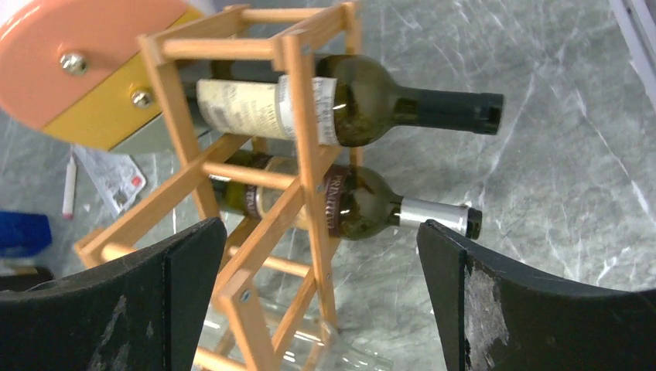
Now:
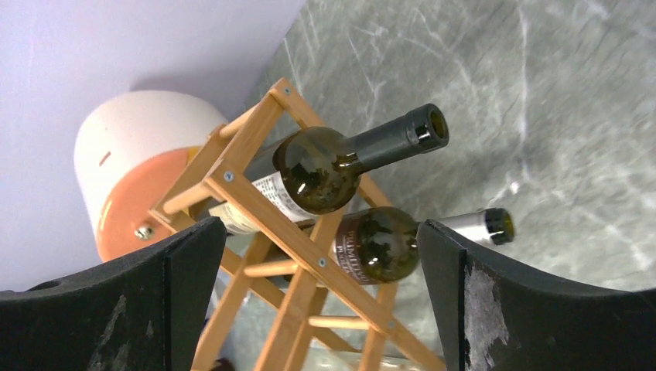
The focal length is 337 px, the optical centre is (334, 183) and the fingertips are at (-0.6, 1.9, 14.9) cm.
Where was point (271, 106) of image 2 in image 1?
[338, 19]
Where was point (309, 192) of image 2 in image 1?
[342, 115]
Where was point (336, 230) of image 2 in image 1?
[328, 169]
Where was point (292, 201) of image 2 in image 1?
[329, 114]
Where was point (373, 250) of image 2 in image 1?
[350, 202]
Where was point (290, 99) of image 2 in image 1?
[355, 23]
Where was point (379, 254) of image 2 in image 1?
[353, 209]
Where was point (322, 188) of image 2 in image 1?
[356, 120]
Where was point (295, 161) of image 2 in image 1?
[347, 80]
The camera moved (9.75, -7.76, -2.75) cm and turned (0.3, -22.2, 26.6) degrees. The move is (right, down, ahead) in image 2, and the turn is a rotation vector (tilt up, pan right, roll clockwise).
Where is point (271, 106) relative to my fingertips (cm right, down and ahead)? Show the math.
Same point in image 1: (338, 19)
Lens distortion: small
Corrected for the turn = (338, 19) rotated by (-0.3, 22.2, -26.6) degrees = (391, 1)
Disparity in x = 391 − 271 = 120 px
Pixels from centre = 391 − 334 = 57 px
Depth = (focal length × move right − pixels from centre × move ahead) ÷ disparity = (337 × 9.75 − 57 × (-2.75)) ÷ 120 = (3285.75 − (-156.75)) ÷ 120 = 3442.5 ÷ 120 = 28.7 cm
Right of the camera = (x − centre x) × depth ÷ focal length = (271 − 334) × 28.7 ÷ 337 = -5.4 cm
Down from the camera = (y − centre y) × depth ÷ focal length = (106 − 183) × 28.7 ÷ 337 = -6.6 cm
From the fingertips = (right, down, depth) − fingertips = (-5.4, -6.6, 28.7) − (-0.6, 1.9, 14.9) = (-4.8, -8.5, 13.8) cm
If I closed now, would that point be between the fingertips? no
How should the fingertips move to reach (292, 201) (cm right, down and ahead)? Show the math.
Same point in image 1: (329, 114)
Lens distortion: small
Corrected for the turn = (329, 114) rotated by (-0.3, 22.2, -26.6) degrees = (428, 91)
Disparity in x = 428 − 292 = 136 px
Pixels from centre = 428 − 334 = 94 px
Depth = (focal length × move right − pixels from centre × move ahead) ÷ disparity = (337 × 9.75 − 94 × (-2.75)) ÷ 136 = (3285.75 − (-258.5)) ÷ 136 = 3544.25 ÷ 136 = 26.1 cm
Right of the camera = (x − centre x) × depth ÷ focal length = (292 − 334) × 26.1 ÷ 337 = -3.3 cm
Down from the camera = (y − centre y) × depth ÷ focal length = (201 − 183) × 26.1 ÷ 337 = 1.4 cm
From the fingertips = (right, down, depth) − fingertips = (-3.3, 1.4, 26.1) − (-0.6, 1.9, 14.9) = (-2.7, -0.5, 11.2) cm
If I closed now, would that point be between the fingertips? no
